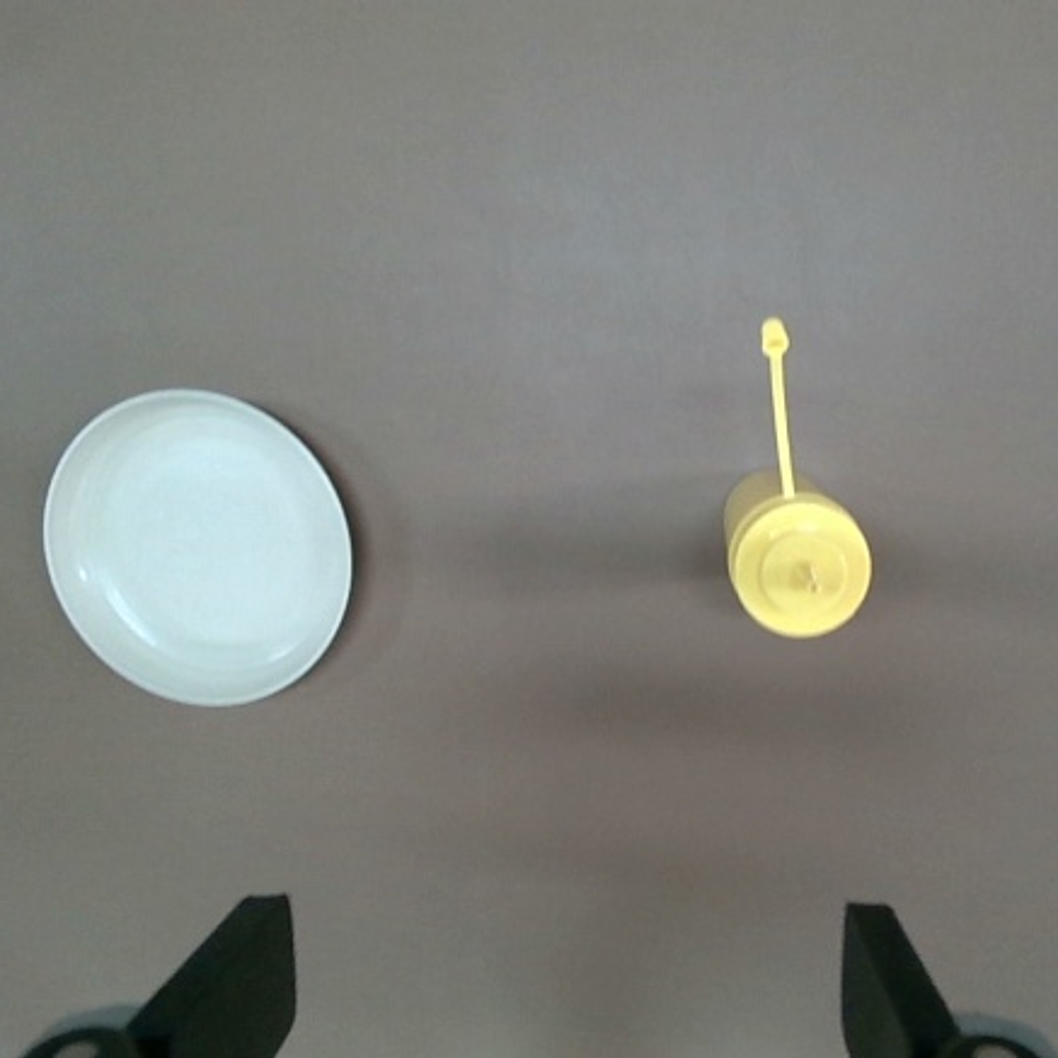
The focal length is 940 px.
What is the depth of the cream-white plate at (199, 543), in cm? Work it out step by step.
Real size ≈ 20.0 cm
Edge pixels: (126, 403), (271, 693)
Size in pixels = sqrt((271 - 126)^2 + (693 - 403)^2) = 324 px
Depth = focal length * real size / size in pixels = 940 * 20.0 / 324 = 58.0 cm
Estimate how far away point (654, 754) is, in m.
0.615
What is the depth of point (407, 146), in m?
0.548
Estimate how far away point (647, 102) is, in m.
0.535
